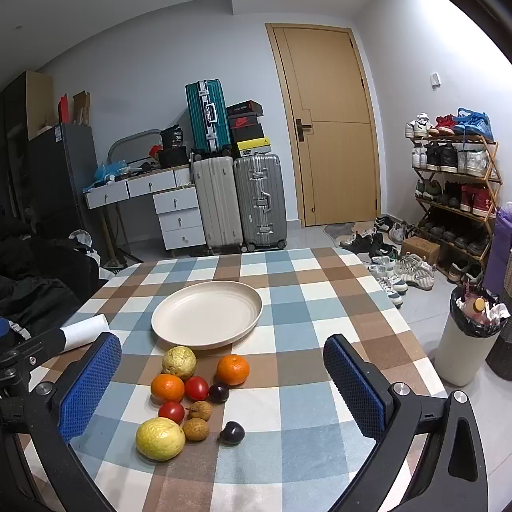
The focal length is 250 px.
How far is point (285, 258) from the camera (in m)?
0.637
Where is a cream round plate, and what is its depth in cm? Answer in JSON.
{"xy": [205, 316], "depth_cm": 44.6}
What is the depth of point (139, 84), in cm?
181.4
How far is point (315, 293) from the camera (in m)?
0.457
